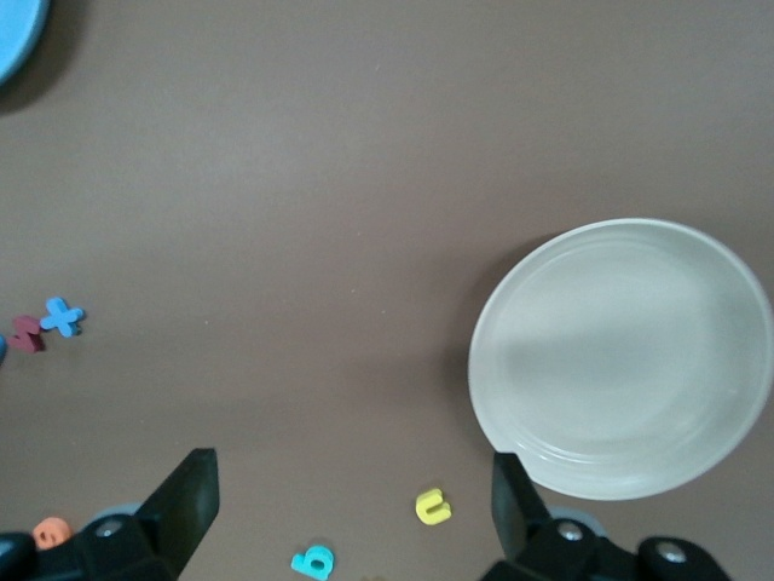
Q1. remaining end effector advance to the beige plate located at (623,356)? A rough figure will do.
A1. Around 164 mm to go.

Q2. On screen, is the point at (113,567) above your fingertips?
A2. No.

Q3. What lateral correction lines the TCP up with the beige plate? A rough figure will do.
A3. Approximately 178 mm to the right.

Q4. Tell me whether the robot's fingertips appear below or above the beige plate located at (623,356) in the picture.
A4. In the picture, the robot's fingertips are below the beige plate located at (623,356).

